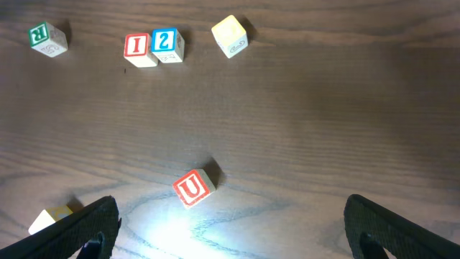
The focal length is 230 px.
Determine whether the white block at [168, 44] is narrower than 65 millimeters. Return JSON.
=> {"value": true}
Estimate how far from the lens the pale block at [138, 54] is. Use millimeters. Return JSON.
=> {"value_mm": 275}
How distant is the pale block at [138, 54] from the white block at [168, 44] (millimeters)? Return JSON.
=> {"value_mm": 39}
